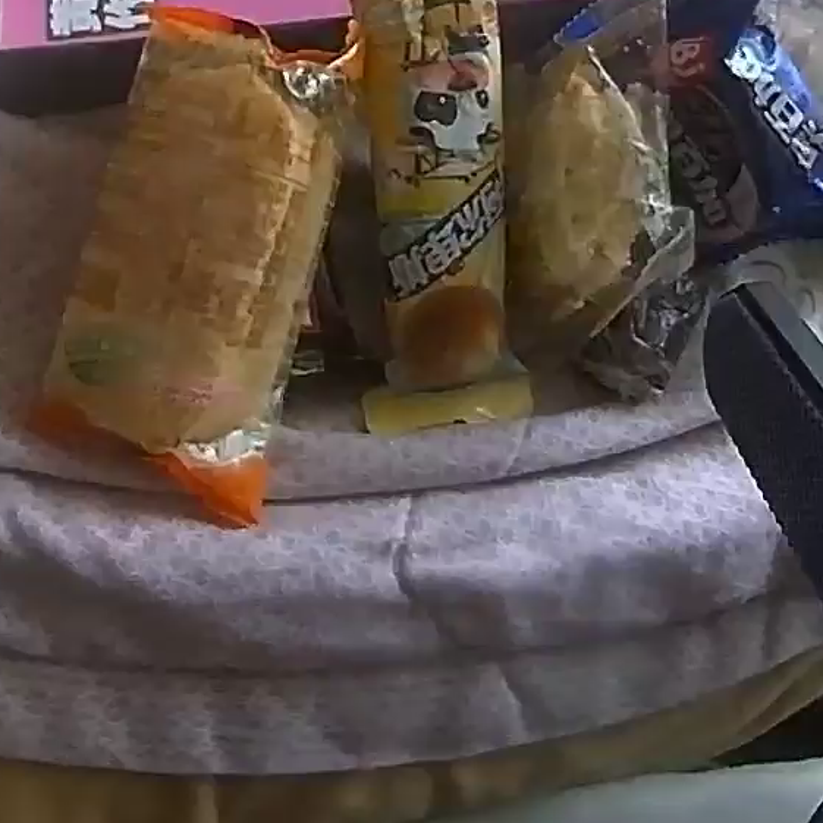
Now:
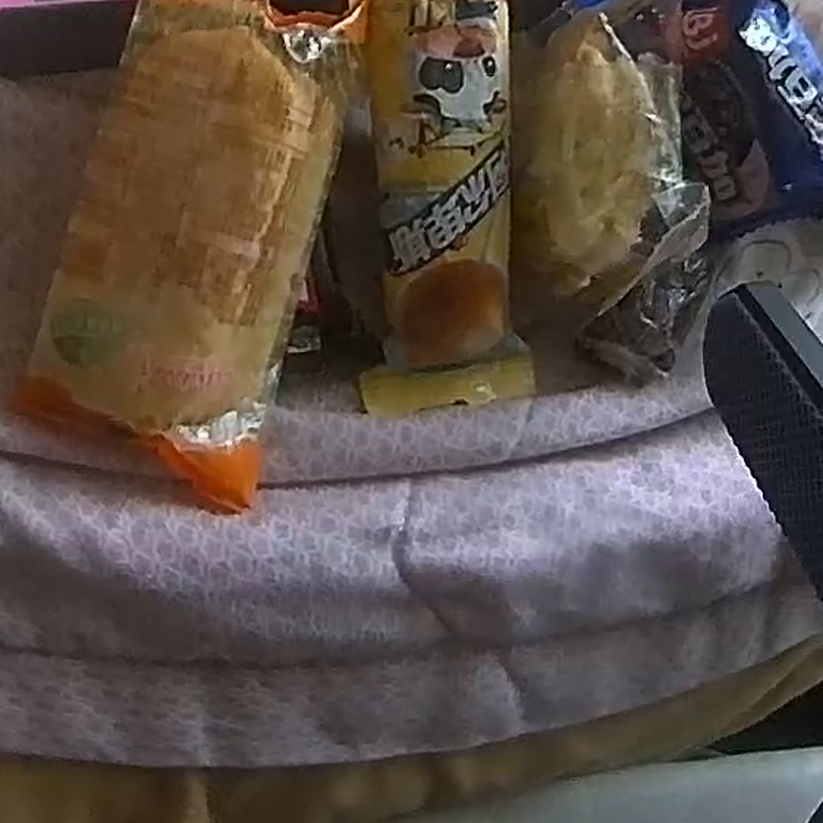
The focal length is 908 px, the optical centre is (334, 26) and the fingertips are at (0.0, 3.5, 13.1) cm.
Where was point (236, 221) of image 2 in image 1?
[241, 250]
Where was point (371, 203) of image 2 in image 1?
[371, 231]
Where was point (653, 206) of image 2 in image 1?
[642, 230]
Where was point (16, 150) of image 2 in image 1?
[33, 185]
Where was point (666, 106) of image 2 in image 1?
[654, 134]
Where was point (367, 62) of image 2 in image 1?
[364, 96]
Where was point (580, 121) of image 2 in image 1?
[570, 149]
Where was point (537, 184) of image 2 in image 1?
[531, 211]
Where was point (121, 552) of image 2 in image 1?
[133, 564]
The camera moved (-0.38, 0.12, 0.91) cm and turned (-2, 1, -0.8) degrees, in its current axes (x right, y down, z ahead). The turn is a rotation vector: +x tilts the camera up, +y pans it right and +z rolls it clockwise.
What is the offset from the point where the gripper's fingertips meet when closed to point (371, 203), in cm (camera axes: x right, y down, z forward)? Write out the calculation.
Same point in image 1: (371, 231)
Lens distortion: small
Without the rotation = (371, 231) rotated by (2, -1, 0.8) degrees = (352, 198)
Parallax in x = 352 - 371 = -19 px
Pixels from centre = 352 - 334 = 18 px
Depth = (focal length * move right - pixels from centre * move ahead) / parallax = (908 * (-0.38) - 18 * 0.91) / (-19) = (-345.04 - 16.38) / (-19) = -361.42 / (-19) = 19.0 cm
Right of the camera = (x - centre x) * depth / focal length = (371 - 334) * 19.0 / 908 = 0.8 cm
Down from the camera = (y - centre y) * depth / focal length = (203 - 26) * 19.0 / 908 = 3.7 cm
From the fingertips = (right, down, depth) - fingertips = (0.8, 3.7, 19.0) - (0.0, 3.5, 13.1) = (0.8, 0.2, 5.9) cm
Between the fingers? no
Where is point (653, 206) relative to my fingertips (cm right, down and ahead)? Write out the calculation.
Same point in image 1: (642, 230)
Lens distortion: large, but it mostly cancels out here
Without the rotation = (642, 230) rotated by (2, -1, 0.8) degrees = (620, 200)
Parallax in x = 620 - 653 = -33 px
Pixels from centre = 620 - 334 = 286 px
Depth = (focal length * move right - pixels from centre * move ahead) / parallax = (908 * (-0.38) - 286 * 0.91) / (-33) = (-345.04 - 260.26) / (-33) = -605.3 / (-33) = 18.3 cm
Right of the camera ~ 6.8 cm
Down from the camera ~ 3.8 cm
From the fingertips = (right, down, depth) - fingertips = (6.8, 3.8, 18.3) - (0.0, 3.5, 13.1) = (6.8, 0.3, 5.2) cm
Between the fingers? no
